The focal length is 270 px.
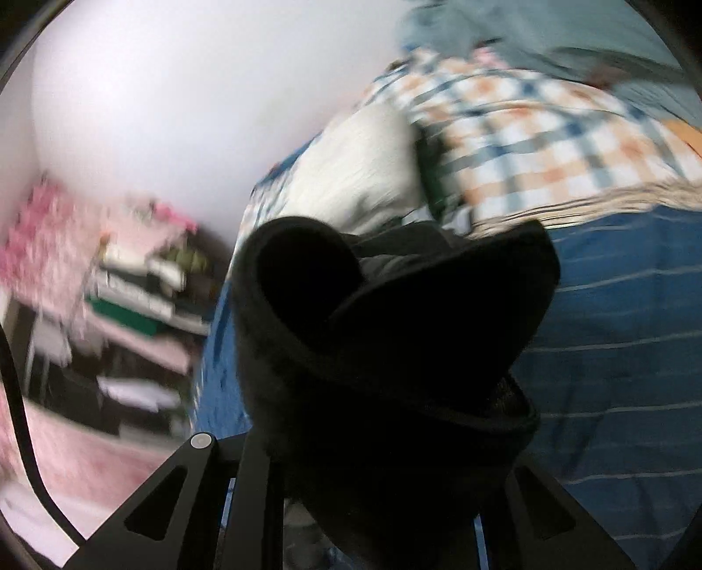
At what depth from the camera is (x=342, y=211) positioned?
0.878 ft

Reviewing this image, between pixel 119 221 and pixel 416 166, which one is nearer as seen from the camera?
pixel 416 166

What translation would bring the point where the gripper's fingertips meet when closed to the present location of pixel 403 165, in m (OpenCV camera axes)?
(0.058, -0.169, 0.121)

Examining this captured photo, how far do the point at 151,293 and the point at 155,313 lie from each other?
0.134 meters

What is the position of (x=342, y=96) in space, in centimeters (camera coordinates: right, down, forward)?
(-1.0, -71.0, 78.0)

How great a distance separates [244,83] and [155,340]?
5.368 ft

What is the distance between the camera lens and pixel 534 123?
0.197 m

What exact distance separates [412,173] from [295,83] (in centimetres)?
84.1

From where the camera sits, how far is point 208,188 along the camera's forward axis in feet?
4.336

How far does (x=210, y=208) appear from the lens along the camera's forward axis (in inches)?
58.62

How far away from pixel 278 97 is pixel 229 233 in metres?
1.122

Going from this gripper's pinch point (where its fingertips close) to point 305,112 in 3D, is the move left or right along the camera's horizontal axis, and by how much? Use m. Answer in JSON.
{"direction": "left", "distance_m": 0.152}

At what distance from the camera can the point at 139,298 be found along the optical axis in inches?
55.14

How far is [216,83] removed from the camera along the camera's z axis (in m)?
0.725

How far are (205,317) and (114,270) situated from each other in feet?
2.531

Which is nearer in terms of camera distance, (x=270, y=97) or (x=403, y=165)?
(x=403, y=165)

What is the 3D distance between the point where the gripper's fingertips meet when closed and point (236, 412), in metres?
0.433

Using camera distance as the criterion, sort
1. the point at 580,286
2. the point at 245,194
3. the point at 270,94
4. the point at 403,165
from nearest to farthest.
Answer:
1. the point at 580,286
2. the point at 403,165
3. the point at 270,94
4. the point at 245,194

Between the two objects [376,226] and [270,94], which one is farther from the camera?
[270,94]

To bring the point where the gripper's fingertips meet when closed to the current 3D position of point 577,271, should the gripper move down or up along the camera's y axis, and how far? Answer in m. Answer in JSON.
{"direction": "up", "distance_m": 0.055}

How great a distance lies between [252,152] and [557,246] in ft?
4.090

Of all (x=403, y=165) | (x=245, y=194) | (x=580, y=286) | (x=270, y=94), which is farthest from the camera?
(x=245, y=194)

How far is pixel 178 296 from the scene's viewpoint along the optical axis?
5.294 feet

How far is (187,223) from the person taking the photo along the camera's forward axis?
163.1 centimetres

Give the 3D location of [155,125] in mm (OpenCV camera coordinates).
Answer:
(-914, -827, 880)

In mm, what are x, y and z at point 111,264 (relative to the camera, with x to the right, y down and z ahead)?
(-1610, -219, 1359)

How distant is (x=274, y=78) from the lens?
726 millimetres
